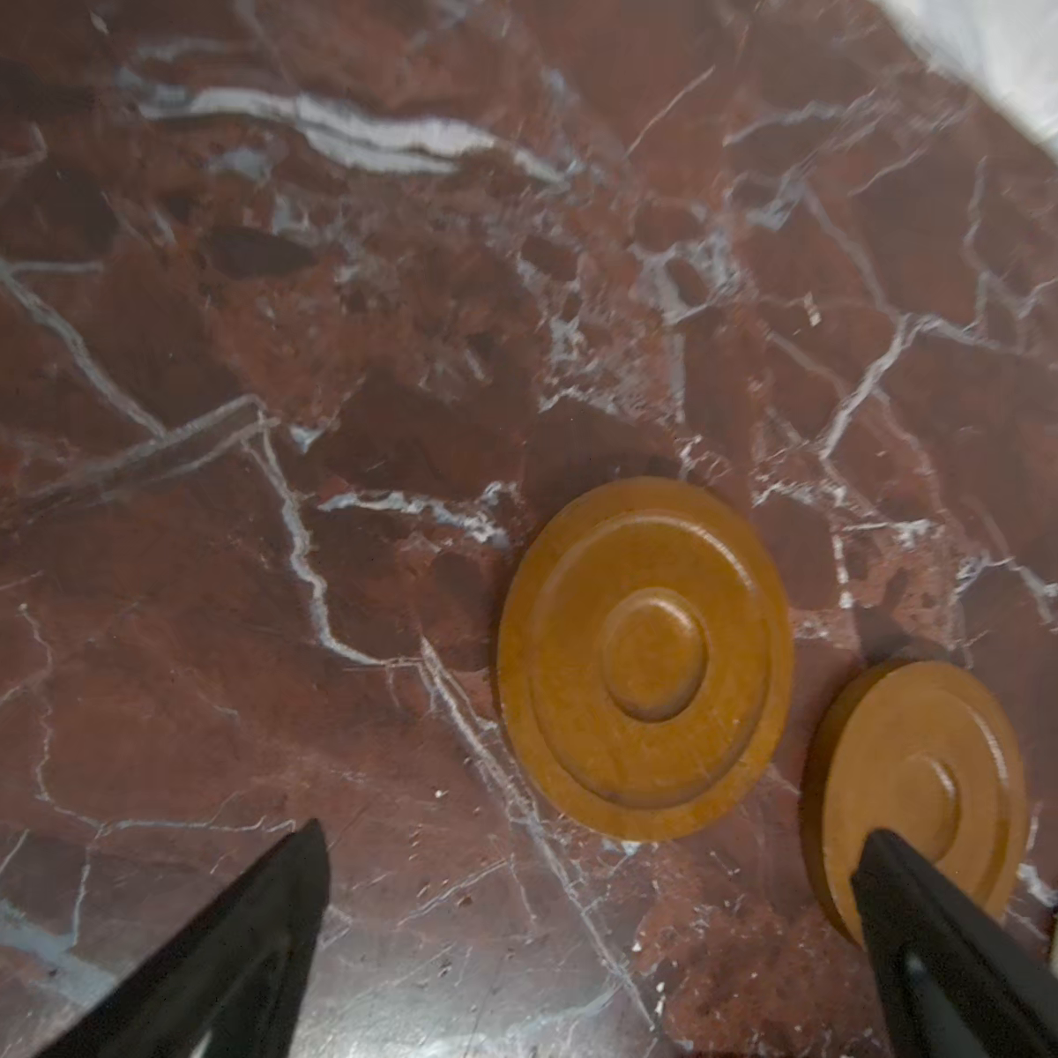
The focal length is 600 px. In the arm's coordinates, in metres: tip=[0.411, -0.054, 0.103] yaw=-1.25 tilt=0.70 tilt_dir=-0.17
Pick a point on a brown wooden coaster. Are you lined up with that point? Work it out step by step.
Brown wooden coaster: pixel (642, 629)
Spot straight below the gripper: (470, 748)
Offset right in the picture: about 0.055 m
Offset up in the picture: about 0.032 m
Picture right, in the arm's axes = (cos(yaw), sin(yaw)) = (cos(-1.25), sin(-1.25)) = (0.315, -0.949)
Picture up, in the arm's axes = (-sin(yaw), cos(yaw)) = (0.949, 0.315)
Move = offset right * picture right + offset up * picture up = 0.055 * (0.315, -0.949) + 0.032 * (0.949, 0.315) = (0.048, -0.042) m
New position = tip + move = (0.411, -0.054) + (0.048, -0.042) = (0.459, -0.096) m
Distance to move = sqrt(0.048^2 + (-0.042)^2) = 0.064 m
Lined up (within 0.02 m)? 0.064 >= 0.02, so no
